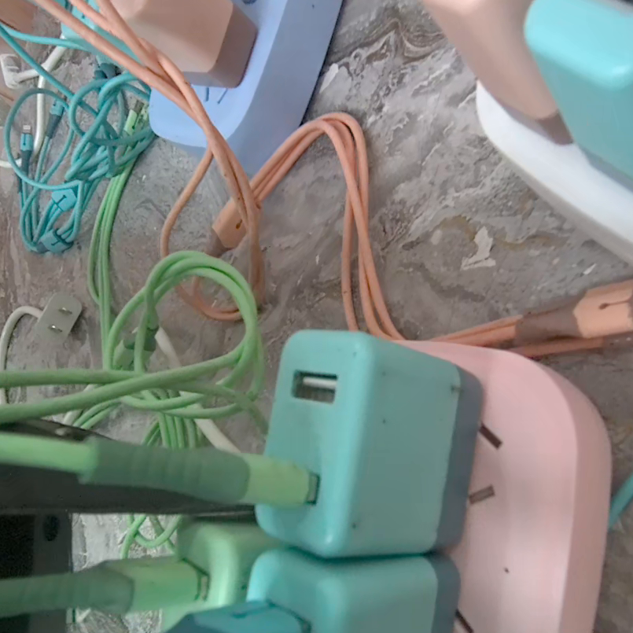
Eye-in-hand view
How much is the width of the teal plug at 376,407? The teal plug at 376,407: about 0.045 metres.
Kindly provide the distance between the pink power strip at 528,558 and the teal plug at 376,407. About 0.049 metres.
